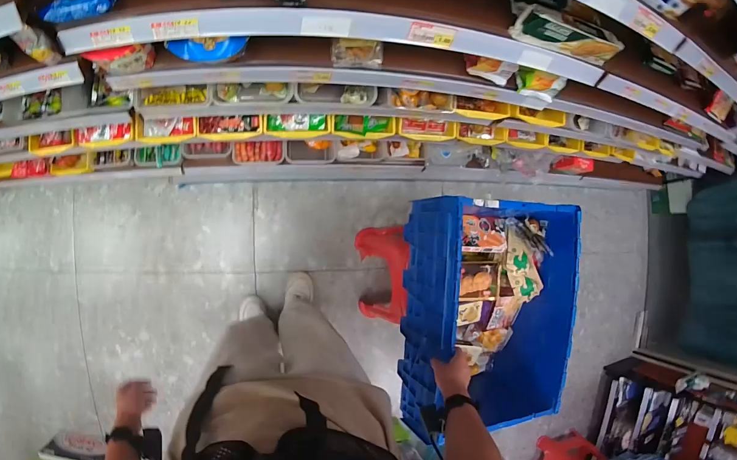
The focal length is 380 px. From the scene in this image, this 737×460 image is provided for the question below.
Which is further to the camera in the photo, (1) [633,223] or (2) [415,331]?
(1) [633,223]

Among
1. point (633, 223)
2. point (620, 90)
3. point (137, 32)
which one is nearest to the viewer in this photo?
point (137, 32)

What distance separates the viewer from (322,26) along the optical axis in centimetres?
43.9

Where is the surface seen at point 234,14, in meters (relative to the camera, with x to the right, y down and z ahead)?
(-0.162, -0.275, 0.395)

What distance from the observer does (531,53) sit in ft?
1.724

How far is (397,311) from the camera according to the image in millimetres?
1268

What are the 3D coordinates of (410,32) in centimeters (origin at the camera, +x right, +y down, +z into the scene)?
(6.4, -27.2, 46.7)

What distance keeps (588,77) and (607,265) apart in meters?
1.757

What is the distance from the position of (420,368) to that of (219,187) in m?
1.014

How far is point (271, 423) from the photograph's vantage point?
0.438 metres

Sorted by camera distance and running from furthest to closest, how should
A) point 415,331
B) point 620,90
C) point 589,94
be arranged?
point 415,331 > point 589,94 > point 620,90

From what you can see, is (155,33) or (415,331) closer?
(155,33)

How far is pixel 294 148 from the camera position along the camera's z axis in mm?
1292

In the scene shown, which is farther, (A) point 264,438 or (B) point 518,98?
(B) point 518,98

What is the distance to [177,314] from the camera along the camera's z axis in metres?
1.346

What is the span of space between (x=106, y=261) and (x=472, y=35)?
1.491m

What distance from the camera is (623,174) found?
1.840 metres

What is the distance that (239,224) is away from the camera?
1422 mm

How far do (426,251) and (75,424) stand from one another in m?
1.898

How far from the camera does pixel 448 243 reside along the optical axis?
2.641 feet

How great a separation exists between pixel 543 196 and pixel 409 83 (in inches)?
58.62

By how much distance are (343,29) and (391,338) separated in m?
1.411

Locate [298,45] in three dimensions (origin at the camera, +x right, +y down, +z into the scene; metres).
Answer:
(-0.110, -0.307, 0.563)
